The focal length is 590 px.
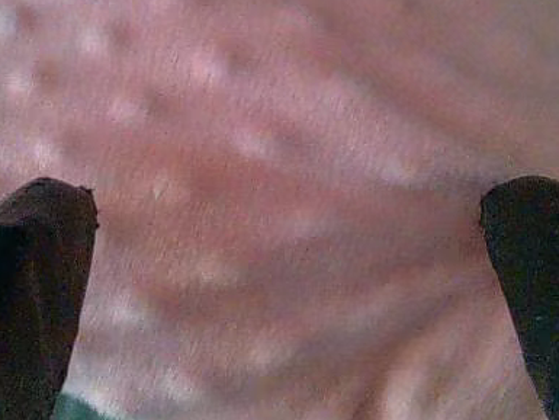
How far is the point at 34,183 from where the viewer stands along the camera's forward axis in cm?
9.1

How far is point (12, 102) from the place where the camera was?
0.386 feet

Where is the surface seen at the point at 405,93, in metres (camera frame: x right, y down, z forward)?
(0.023, -0.021, 0.107)

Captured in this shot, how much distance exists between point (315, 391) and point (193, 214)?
38mm

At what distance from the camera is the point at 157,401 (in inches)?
4.25

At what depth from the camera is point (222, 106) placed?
0.364ft

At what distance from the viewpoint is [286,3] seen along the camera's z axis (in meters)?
0.113

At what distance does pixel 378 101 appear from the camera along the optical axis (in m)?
0.106

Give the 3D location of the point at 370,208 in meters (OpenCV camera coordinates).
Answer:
(0.016, 0.000, 0.106)

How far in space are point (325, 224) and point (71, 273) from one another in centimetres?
4.4

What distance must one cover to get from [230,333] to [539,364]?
0.050 m

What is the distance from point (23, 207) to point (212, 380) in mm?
47

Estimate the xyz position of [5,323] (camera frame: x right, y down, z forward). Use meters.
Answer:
(-0.031, 0.013, 0.065)

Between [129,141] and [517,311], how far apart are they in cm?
7.4

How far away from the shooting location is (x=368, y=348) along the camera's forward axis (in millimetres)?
107

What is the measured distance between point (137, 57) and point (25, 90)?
0.082 feet

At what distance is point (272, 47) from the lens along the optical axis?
0.111 metres

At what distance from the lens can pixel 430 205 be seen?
0.107 m
